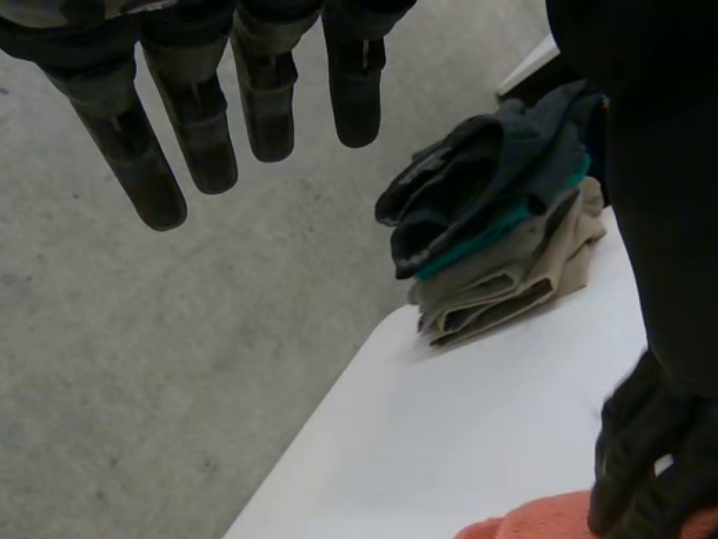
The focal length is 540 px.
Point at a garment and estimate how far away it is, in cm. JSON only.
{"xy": [517, 152], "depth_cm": 49.4}
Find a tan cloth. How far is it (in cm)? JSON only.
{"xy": [508, 290], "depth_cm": 58.7}
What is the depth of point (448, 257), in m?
0.62
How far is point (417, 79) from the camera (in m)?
1.35
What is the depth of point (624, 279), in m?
0.54
